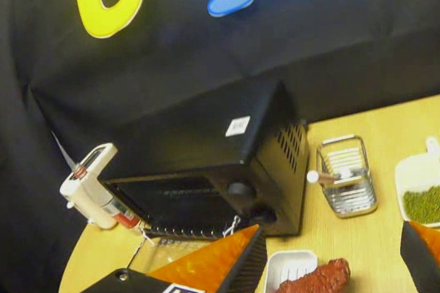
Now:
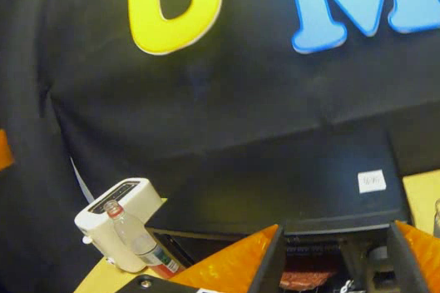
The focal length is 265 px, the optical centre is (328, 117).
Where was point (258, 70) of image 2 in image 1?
[183, 38]
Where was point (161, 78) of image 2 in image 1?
[111, 57]
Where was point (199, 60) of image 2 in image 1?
[136, 37]
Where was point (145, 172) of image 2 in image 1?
[111, 138]
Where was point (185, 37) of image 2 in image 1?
[122, 20]
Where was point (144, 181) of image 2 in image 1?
[108, 146]
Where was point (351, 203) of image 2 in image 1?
[217, 145]
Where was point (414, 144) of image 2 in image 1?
[330, 88]
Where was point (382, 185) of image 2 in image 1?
[243, 129]
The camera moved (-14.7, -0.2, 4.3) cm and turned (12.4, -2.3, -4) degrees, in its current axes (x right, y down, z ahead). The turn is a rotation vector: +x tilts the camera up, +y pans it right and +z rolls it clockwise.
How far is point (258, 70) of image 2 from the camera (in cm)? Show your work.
In image 1: (183, 38)
Lens distortion: too large to triangulate
Depth by eye ≈ 48.7 cm
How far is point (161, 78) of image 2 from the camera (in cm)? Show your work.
In image 1: (111, 57)
Lens distortion: too large to triangulate
Depth by eye ≈ 49.8 cm
